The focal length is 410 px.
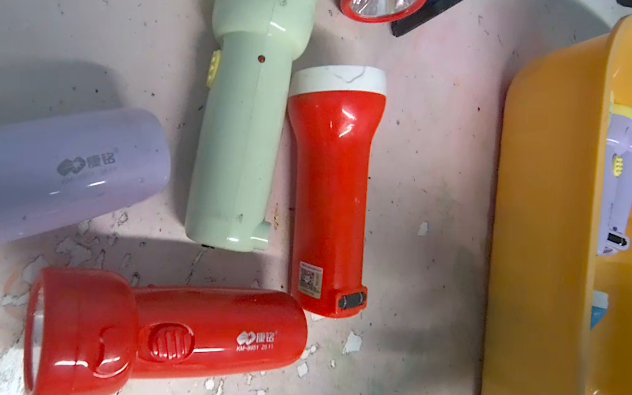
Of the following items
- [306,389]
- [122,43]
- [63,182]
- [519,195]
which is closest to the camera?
[63,182]

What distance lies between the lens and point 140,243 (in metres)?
0.175

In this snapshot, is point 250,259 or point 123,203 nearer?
point 123,203

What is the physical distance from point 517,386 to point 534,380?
0.014 meters

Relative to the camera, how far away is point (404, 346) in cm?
30.4

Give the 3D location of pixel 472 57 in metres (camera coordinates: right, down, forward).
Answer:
(0.112, -0.098, 0.348)

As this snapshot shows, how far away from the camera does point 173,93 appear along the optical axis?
18.5cm

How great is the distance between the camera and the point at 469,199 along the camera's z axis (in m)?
0.352

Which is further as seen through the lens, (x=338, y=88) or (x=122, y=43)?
(x=338, y=88)

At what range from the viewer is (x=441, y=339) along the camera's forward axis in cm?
33.3

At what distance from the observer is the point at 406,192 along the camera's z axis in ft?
0.989

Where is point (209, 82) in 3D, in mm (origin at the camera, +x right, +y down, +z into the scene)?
(-49, -48, 180)

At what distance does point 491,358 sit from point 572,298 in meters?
0.076

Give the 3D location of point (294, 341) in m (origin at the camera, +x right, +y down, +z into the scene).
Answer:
(-0.012, 0.062, 0.190)

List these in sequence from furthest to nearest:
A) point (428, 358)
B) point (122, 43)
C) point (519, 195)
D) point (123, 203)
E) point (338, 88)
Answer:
point (519, 195) > point (428, 358) > point (338, 88) > point (122, 43) > point (123, 203)

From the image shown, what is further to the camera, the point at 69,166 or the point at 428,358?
the point at 428,358

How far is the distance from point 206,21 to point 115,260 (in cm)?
11.6

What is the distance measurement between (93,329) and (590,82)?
12.87 inches

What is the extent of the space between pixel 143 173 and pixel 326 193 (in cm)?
9.7

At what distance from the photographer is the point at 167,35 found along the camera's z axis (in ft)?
0.598

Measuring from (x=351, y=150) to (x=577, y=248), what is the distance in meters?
0.183

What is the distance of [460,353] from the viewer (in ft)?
1.148

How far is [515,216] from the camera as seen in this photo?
0.346 meters
